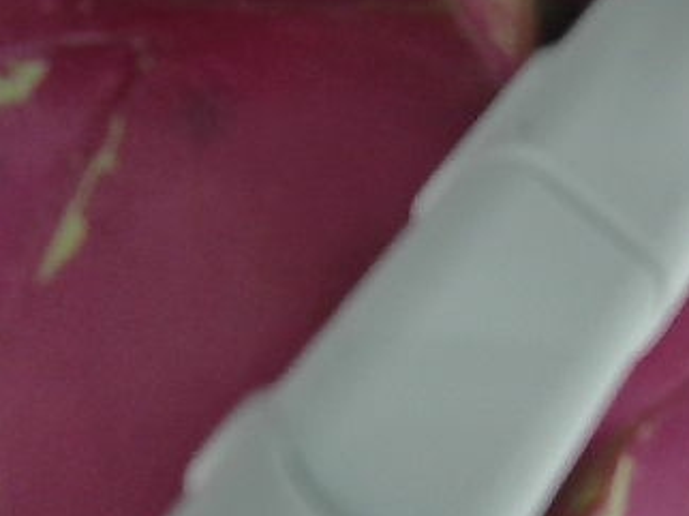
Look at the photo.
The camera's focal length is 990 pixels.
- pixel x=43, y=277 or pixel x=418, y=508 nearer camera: pixel x=418, y=508
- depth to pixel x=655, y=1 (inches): 3
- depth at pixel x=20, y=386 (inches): 3
